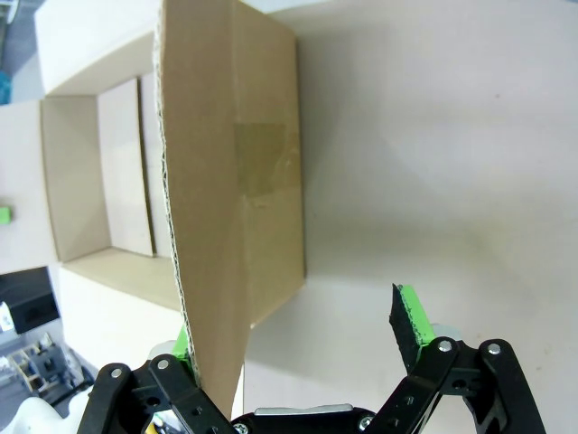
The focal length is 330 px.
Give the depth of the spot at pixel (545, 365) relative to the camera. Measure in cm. 22.7
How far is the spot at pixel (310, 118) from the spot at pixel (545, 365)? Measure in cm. 33.2
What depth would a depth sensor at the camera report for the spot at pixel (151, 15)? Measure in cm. 22.1
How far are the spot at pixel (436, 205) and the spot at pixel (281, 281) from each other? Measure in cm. 14.9
